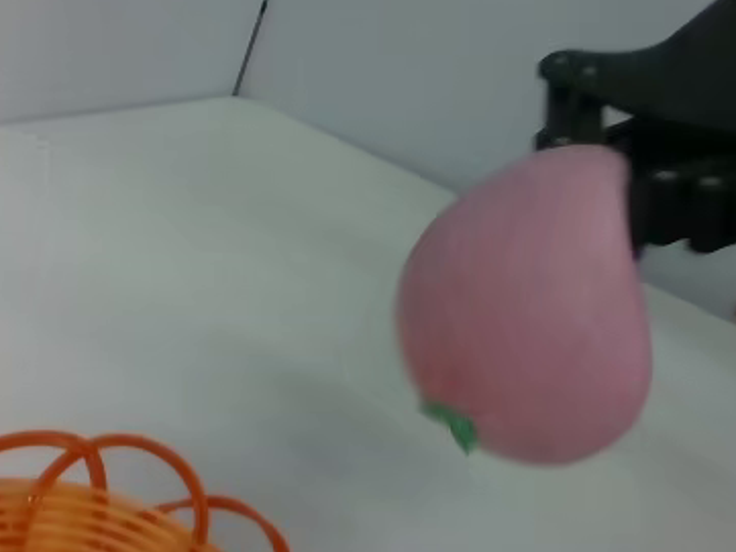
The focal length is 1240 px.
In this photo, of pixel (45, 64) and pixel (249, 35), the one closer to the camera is pixel (45, 64).
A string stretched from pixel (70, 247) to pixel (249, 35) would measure 38 centimetres.
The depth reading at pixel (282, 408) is 48 centimetres.
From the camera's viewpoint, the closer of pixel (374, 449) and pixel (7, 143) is pixel (374, 449).
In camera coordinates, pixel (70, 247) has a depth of 54 centimetres.
